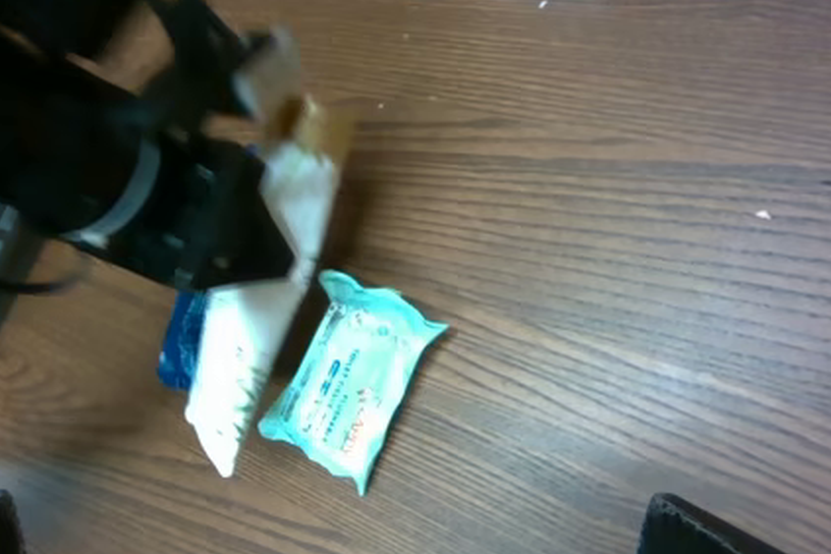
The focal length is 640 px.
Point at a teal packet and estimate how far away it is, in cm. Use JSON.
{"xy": [329, 415], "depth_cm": 39.6}
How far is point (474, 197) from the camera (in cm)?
40.7
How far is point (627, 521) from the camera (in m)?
0.336
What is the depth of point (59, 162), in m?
0.228
